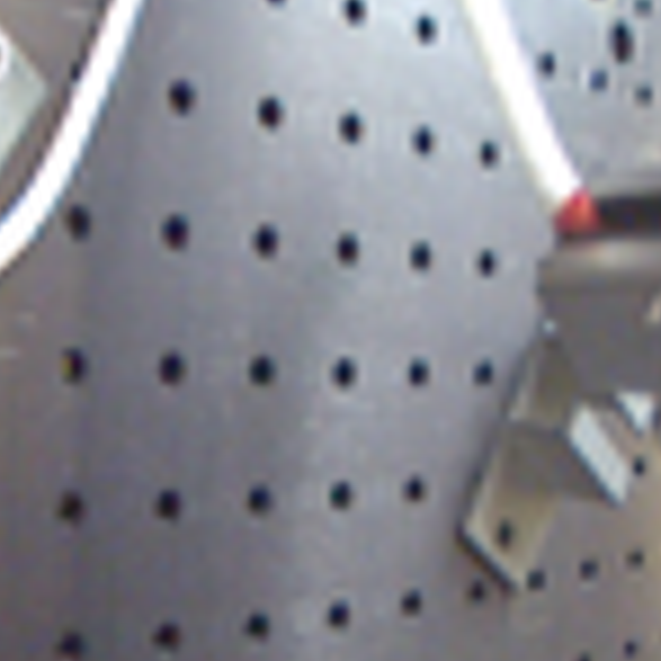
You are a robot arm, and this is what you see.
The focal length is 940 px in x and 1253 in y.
**Question:** i need the depth for the surface at x=66, y=352
Give it in centimeters.
**Answer:** Looks like 21.5 centimeters.

**Question:** How far does the camera sit from the surface at x=236, y=299? Give it in centimeters.
**Answer:** Depth: 23.3 centimeters.

**Question:** So how far away from us is the surface at x=102, y=638 in this picture? Give it in centimeters.
**Answer:** Estimated at 21.5 centimeters.

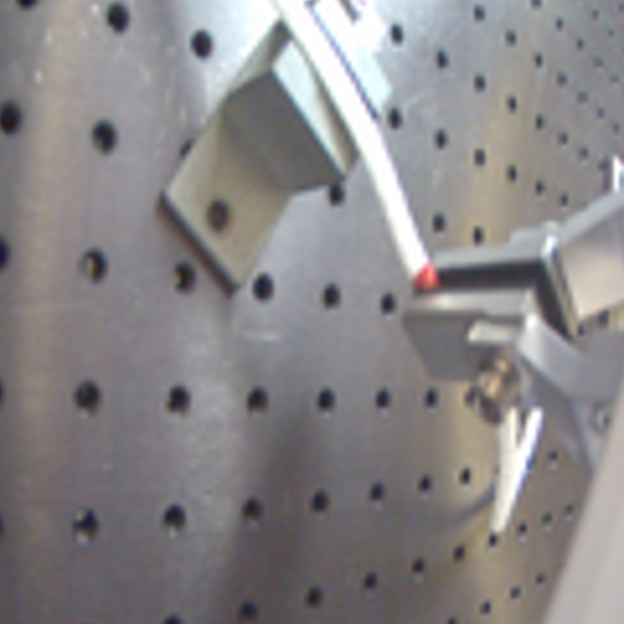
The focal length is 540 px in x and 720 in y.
**Question:** i need the depth for the surface at x=595, y=116
Give it in centimeters.
**Answer:** Looks like 28.5 centimeters.

**Question:** How far does the camera sit from the surface at x=404, y=507? Give it in centimeters.
**Answer:** Depth: 19.3 centimeters.

**Question:** So how far away from us is the surface at x=214, y=136 in this picture? Give it in centimeters.
**Answer:** Estimated at 14.2 centimeters.

